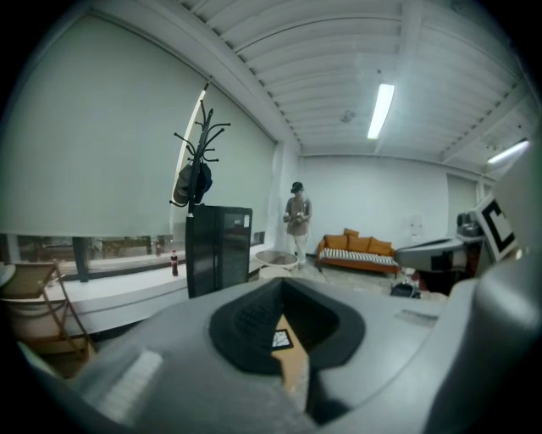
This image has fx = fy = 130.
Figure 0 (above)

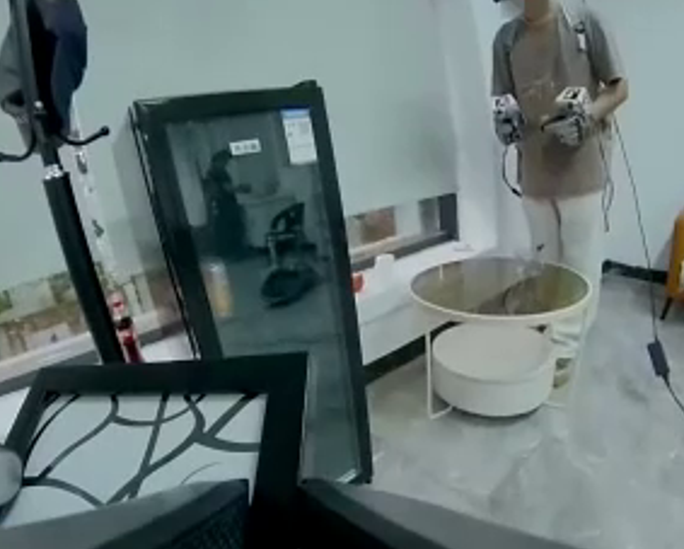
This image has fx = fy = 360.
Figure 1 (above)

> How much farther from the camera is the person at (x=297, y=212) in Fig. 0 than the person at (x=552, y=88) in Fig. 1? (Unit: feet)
3.3 ft
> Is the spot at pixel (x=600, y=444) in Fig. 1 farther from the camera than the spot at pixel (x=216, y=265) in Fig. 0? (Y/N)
Y
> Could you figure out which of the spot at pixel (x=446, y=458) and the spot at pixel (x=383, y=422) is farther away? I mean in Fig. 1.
the spot at pixel (x=383, y=422)
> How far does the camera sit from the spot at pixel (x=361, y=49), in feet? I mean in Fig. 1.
approx. 4.4 ft
